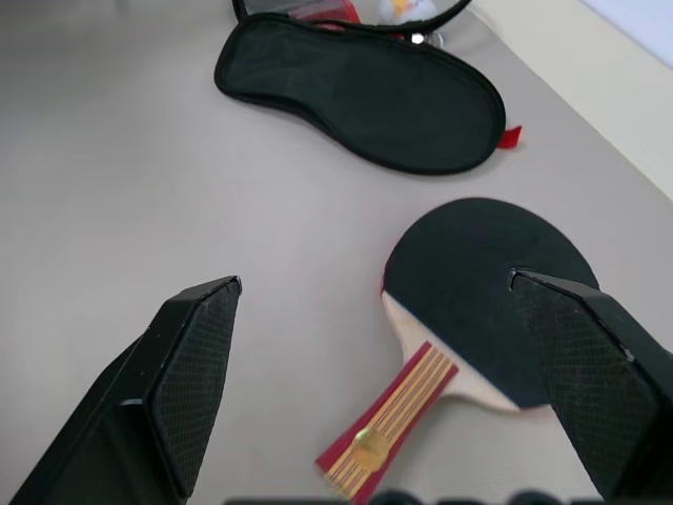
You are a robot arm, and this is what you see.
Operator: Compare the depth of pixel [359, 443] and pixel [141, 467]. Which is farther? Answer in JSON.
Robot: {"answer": "pixel [359, 443]"}
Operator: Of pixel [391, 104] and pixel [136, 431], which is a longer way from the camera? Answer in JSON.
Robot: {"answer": "pixel [391, 104]"}
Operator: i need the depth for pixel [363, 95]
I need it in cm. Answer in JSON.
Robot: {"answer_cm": 38}
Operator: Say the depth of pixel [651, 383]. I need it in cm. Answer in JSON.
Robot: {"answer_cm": 6}
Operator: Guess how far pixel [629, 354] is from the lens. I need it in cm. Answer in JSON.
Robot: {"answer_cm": 7}
